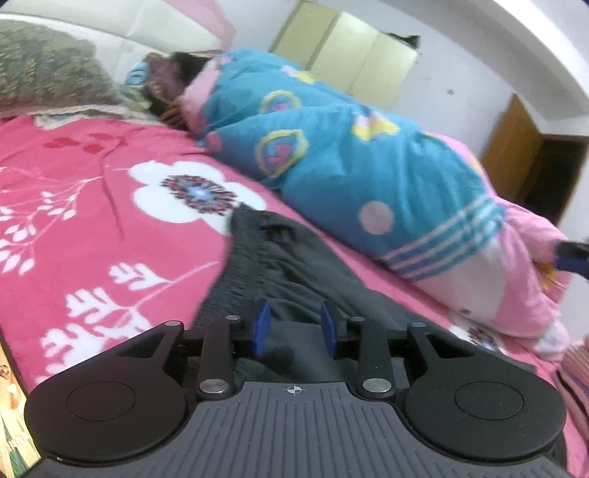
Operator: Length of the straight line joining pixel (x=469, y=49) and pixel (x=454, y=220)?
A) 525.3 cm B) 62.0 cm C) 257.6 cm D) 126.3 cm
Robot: C
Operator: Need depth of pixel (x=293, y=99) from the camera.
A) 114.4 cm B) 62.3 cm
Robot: B
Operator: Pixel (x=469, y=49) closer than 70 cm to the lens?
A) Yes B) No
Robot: B
